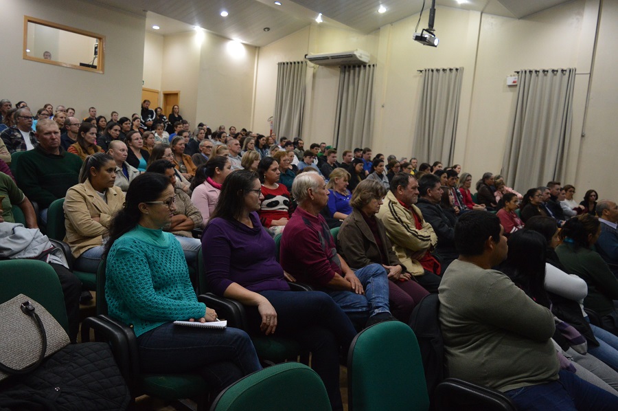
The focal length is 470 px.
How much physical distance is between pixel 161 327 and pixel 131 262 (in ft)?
0.85

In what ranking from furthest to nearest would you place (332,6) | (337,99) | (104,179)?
(337,99) > (332,6) > (104,179)

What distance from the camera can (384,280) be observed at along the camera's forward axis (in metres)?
2.58

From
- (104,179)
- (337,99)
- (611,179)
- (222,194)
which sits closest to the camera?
(222,194)

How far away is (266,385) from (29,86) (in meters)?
9.61

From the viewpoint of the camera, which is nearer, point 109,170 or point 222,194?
point 222,194

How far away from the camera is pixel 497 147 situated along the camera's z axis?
928 cm

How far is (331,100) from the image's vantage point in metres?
11.9

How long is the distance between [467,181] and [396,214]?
4.74 m

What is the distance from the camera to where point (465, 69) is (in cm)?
948

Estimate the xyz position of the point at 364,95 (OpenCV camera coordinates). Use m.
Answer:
(1.33, -2.60, 11.08)

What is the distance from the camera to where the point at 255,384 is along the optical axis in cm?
102

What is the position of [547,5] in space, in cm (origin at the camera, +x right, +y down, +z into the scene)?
(429, -359, 840)

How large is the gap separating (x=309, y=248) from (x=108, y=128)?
477 cm

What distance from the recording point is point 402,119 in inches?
416

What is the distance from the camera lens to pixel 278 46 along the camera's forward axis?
498 inches

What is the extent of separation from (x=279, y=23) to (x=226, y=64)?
1799mm

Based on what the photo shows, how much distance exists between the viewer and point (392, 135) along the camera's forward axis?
10.8 m

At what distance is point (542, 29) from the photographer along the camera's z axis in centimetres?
859

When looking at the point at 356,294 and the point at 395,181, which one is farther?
the point at 395,181

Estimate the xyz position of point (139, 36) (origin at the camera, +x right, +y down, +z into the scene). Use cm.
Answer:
(-368, -367, 1012)

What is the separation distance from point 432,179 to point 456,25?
7.07 metres

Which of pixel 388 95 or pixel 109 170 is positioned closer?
pixel 109 170
